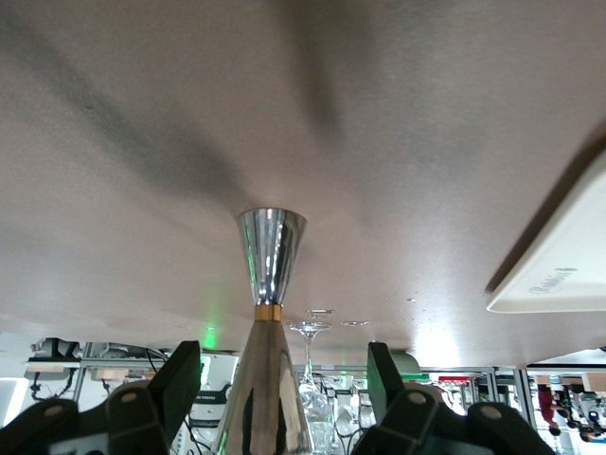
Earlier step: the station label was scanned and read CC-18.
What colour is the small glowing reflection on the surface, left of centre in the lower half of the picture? green
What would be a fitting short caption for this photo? Robot gripper approaching a metal jigger
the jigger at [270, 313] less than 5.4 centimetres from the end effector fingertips Yes
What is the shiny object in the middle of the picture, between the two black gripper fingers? a jigger
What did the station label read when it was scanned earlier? CC-18
